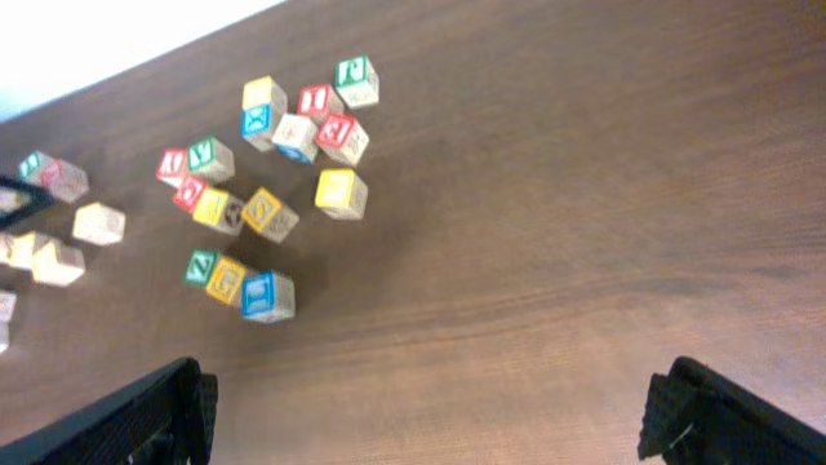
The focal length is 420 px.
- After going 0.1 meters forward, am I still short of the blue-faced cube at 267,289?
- Yes.
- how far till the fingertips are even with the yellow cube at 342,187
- 0.251 meters.
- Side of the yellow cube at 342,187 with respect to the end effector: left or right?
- Left.
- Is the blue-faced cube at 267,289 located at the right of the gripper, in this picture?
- No.
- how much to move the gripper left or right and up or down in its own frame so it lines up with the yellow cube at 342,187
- Left 0.056 meters and down 0.038 meters.
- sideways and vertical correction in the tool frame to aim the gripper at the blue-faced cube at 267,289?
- Left 0.113 meters and down 0.108 meters.
